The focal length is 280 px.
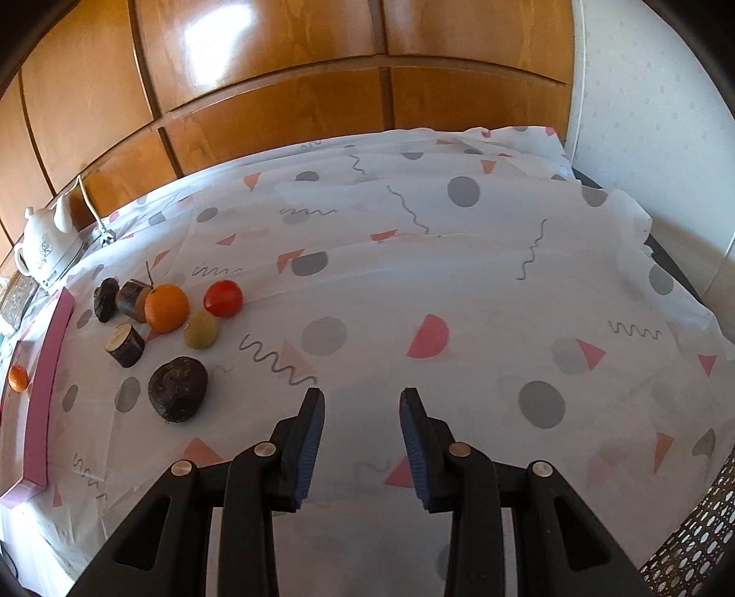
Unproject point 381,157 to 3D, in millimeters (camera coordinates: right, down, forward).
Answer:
(25, -199, 303)

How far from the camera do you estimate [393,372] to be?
156 mm

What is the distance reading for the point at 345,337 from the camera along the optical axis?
176 millimetres

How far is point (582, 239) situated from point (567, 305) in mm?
90

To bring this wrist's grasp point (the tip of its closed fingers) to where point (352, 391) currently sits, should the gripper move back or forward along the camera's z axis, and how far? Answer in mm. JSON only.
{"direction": "forward", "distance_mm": 22}

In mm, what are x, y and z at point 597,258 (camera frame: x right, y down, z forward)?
(223, -58, 192)

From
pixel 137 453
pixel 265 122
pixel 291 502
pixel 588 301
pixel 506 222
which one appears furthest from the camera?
pixel 265 122

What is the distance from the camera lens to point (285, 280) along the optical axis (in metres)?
0.22

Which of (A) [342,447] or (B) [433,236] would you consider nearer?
(A) [342,447]

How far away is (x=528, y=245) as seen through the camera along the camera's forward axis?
209 millimetres

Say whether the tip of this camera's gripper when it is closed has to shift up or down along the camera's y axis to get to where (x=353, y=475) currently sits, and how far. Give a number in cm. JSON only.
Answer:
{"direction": "down", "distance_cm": 3.8}

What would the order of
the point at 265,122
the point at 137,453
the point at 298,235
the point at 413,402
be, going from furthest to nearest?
the point at 265,122 → the point at 298,235 → the point at 137,453 → the point at 413,402

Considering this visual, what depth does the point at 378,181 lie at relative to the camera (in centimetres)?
25.8

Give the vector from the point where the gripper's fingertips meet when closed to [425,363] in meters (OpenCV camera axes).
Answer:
(0.036, -0.012, 0.028)

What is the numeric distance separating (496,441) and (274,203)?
1.051ft

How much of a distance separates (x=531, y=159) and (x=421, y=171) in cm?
19.4

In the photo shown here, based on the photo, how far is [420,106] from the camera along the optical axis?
0.36 meters

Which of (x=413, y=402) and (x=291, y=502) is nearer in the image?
(x=291, y=502)

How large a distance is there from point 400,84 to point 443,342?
0.42 metres

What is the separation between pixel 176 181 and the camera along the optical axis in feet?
1.26

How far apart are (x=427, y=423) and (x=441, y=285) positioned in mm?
126

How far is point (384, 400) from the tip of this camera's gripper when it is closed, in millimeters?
21

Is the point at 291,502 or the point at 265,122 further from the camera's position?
the point at 265,122

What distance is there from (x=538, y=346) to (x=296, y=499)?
16.1 centimetres

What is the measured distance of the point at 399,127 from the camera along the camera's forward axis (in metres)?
0.39

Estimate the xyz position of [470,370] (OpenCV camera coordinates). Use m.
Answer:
(0.062, 0.028, 0.150)

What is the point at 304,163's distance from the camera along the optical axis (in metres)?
0.31
